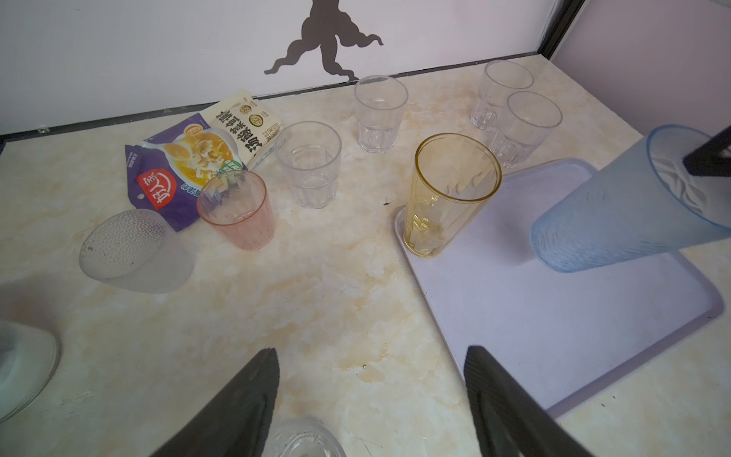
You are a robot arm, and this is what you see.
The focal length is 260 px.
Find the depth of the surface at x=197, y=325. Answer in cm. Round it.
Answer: 29 centimeters
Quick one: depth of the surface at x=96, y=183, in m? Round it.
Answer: 0.37 meters
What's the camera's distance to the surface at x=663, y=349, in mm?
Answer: 297 millimeters
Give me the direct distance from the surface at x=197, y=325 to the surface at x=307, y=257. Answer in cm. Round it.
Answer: 14 centimeters
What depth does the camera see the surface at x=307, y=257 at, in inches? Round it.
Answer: 13 inches
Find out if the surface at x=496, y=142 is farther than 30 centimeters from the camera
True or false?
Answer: true
